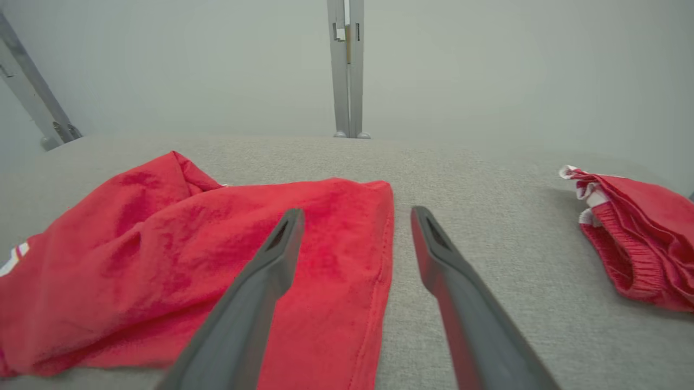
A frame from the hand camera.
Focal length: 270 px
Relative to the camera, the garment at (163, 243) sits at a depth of 19.8 centimeters.
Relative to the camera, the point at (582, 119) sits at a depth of 62.6 centimeters.
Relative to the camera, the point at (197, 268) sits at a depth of 20.2 centimeters.
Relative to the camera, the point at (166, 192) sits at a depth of 25.5 centimeters.
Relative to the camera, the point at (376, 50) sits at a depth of 62.0 centimeters.
